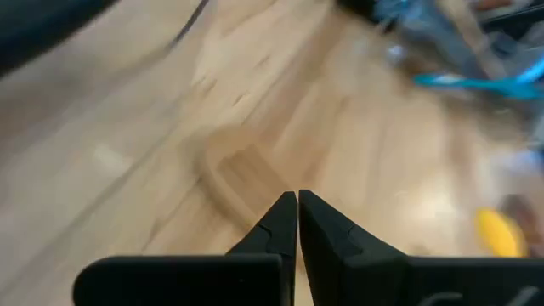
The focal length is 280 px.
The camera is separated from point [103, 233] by 14.4 cm.
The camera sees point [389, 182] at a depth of 25.7 cm.
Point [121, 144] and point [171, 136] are 3.2 cm apart.
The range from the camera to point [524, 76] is 43.5 cm.
